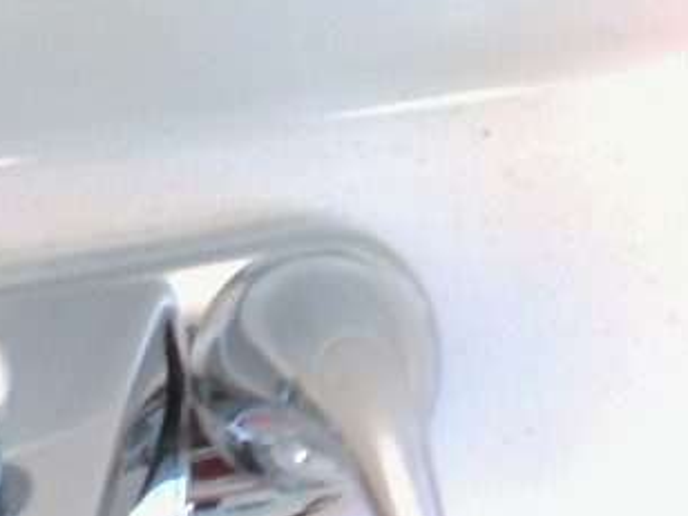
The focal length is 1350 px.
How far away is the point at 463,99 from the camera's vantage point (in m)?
0.246

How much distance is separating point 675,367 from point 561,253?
29 millimetres

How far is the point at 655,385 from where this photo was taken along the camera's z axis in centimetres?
24.8

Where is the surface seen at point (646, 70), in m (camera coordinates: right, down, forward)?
(0.057, -0.035, 0.251)

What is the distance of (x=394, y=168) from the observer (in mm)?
243

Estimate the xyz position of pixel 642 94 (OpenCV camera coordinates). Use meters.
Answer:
(0.056, -0.031, 0.252)

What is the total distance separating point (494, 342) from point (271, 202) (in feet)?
0.155

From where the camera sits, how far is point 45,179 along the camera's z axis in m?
0.234

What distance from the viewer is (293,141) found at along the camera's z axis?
240 millimetres

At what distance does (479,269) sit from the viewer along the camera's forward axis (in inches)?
9.64

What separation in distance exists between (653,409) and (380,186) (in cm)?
6.4

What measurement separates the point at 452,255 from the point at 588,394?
35 millimetres

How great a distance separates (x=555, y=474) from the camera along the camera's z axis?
244mm

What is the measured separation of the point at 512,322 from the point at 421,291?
0.059ft

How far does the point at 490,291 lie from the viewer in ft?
0.803

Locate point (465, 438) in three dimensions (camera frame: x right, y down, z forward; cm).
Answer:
(2.1, 3.2, 24.2)

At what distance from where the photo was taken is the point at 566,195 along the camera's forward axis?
24.8cm

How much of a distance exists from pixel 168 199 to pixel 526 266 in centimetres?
6.5
